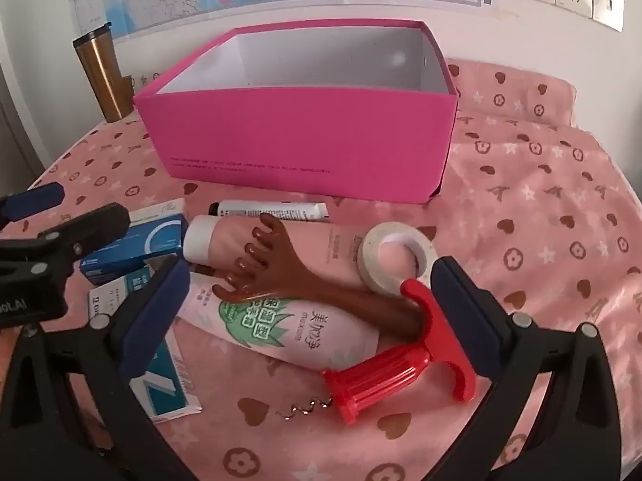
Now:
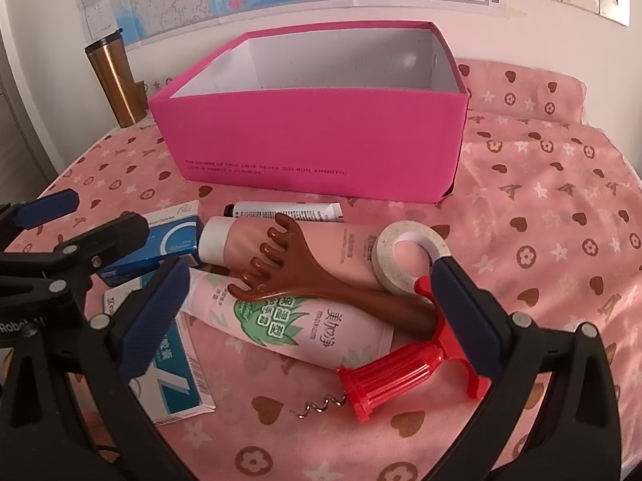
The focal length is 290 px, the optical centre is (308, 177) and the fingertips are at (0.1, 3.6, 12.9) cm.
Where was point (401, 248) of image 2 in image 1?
[387, 250]
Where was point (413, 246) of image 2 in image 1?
[399, 247]
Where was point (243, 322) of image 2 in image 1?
[228, 323]
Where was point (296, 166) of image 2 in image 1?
[282, 164]
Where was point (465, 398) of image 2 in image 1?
[452, 400]
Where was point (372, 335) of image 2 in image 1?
[357, 337]
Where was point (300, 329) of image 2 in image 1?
[285, 330]
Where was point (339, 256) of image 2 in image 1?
[324, 257]
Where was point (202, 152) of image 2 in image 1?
[188, 149]
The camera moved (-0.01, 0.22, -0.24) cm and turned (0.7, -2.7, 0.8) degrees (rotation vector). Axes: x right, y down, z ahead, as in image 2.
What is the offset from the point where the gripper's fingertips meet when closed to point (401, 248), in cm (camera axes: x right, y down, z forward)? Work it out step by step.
Same point in image 1: (387, 250)
Lens distortion: small
Corrected for the turn = (387, 250) rotated by (-0.7, 2.7, -0.8) degrees = (403, 254)
Parallax in y = 254 - 248 = 6 px, too small to triangulate
Estimated depth ~ 19.1 cm
Right of the camera ~ 6.5 cm
Down from the camera ~ 5.0 cm
From the fingertips = (right, down, depth) - fingertips = (6.5, 5.0, 19.1) - (0.1, 3.6, 12.9) = (6.4, 1.4, 6.2) cm
Would the fingertips close on that exact spot? no
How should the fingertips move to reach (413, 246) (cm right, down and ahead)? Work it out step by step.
Same point in image 1: (399, 247)
Lens distortion: small
Corrected for the turn = (399, 247) rotated by (-0.7, 2.7, -0.8) degrees = (416, 251)
Parallax in y = 251 - 246 = 5 px, too small to triangulate
Estimated depth ~ 19.5 cm
Right of the camera ~ 7.5 cm
Down from the camera ~ 4.9 cm
From the fingertips = (right, down, depth) - fingertips = (7.5, 4.9, 19.5) - (0.1, 3.6, 12.9) = (7.4, 1.3, 6.6) cm
Would the fingertips close on that exact spot? no
